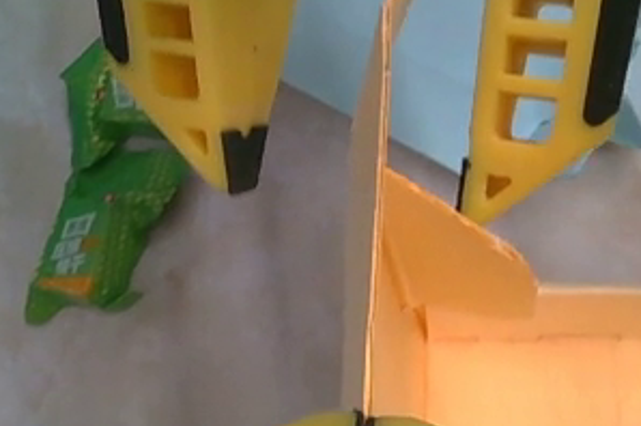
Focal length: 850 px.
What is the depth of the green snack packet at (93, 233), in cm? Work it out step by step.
Physical size ≈ 4.1 cm
Endpoints: (57, 219), (143, 253)
Size in the image = sqrt((143 - 57)^2 + (253 - 219)^2) = 92 px
Depth = focal length * physical size / size in the image = 850 * 4.1 / 92 = 37.9 cm
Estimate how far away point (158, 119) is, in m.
0.177
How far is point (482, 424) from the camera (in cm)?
27.0
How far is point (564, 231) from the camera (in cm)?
31.3
